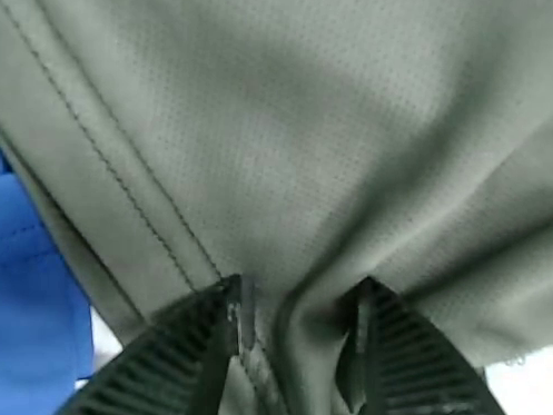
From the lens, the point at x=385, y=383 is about 3in away.
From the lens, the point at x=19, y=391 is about 5in away.
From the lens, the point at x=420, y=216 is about 5in away.
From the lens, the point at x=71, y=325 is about 5in away.
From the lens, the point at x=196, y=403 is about 4in away.
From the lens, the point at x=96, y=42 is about 4in away.
